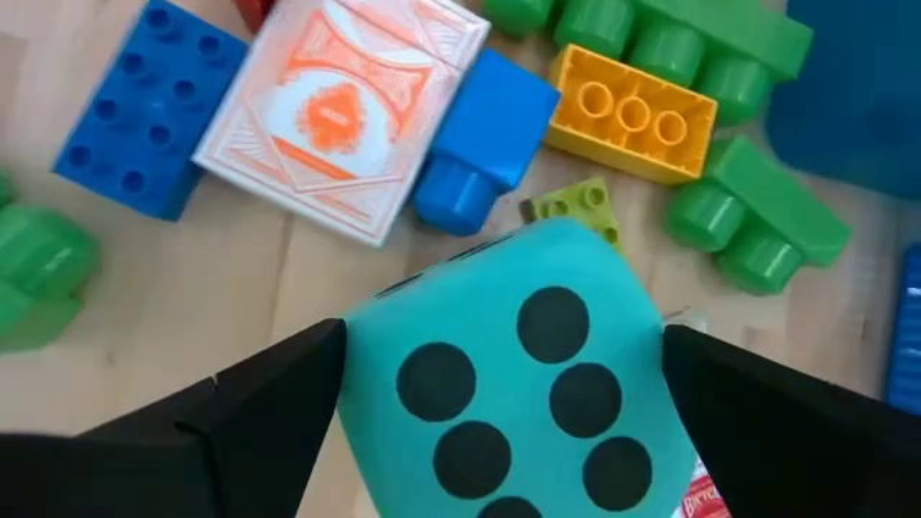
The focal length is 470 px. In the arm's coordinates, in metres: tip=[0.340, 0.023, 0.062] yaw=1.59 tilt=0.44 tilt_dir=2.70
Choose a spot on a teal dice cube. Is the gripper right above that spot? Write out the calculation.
Teal dice cube: pixel (510, 416)
Where the gripper would land: (506, 341)
Error right in the image ≈ 0.000 m
Error up in the image ≈ -0.016 m
Image right, in the arm's axes = (cos(yaw), sin(yaw)) = (cos(1.59), sin(1.59)) = (-0.019, 1.000)
Image up, in the arm's axes = (-sin(yaw), cos(yaw)) = (-1.000, -0.019)
Move = error right × image right + error up × image up = 0.000 × (-0.019, 1.000) + (-0.016) × (-1.000, -0.019) = (0.016, 0.000) m
Goal = tip + move = (0.340, 0.023) + (0.016, 0.000) = (0.356, 0.023) m
Length of the move = √(0.016² + 0.000²) = 0.016 m
Lined up (within 0.02 m)? 0.016 < 0.02, so yes
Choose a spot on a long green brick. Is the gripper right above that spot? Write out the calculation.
Long green brick: pixel (746, 215)
Where the gripper would land: (506, 341)
Error right in the image ≈ 0.113 m
Error up in the image ≈ 0.040 m
Image right, in the arm's axes = (cos(yaw), sin(yaw)) = (cos(1.59), sin(1.59)) = (-0.019, 1.000)
Image up, in the arm's axes = (-sin(yaw), cos(yaw)) = (-1.000, -0.019)
Move = error right × image right + error up × image up = 0.113 × (-0.019, 1.000) + 0.040 × (-1.000, -0.019) = (-0.042, 0.112) m
Goal = tip + move = (0.340, 0.023) + (-0.042, 0.112) = (0.298, 0.135) m
Length of the move = √((-0.042)² + 0.112²) = 0.120 m
Lined up (within 0.02 m)? 0.120 ≥ 0.02, so no
